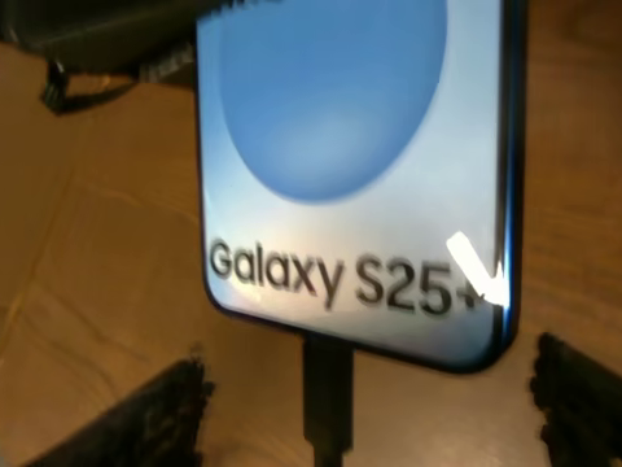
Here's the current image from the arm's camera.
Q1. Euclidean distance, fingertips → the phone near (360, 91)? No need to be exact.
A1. About 6 cm.

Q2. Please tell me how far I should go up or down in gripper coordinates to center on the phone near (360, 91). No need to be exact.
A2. Up by 6 cm.

